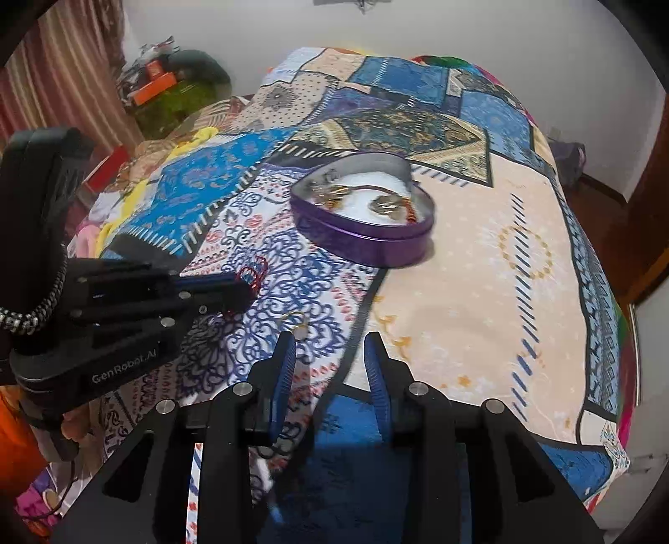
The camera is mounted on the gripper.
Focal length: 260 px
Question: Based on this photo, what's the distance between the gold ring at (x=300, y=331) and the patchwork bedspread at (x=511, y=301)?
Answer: 13.8 cm

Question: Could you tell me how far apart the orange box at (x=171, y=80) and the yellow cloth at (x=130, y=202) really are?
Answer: 122.6 cm

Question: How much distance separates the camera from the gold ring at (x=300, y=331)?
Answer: 14.4 cm

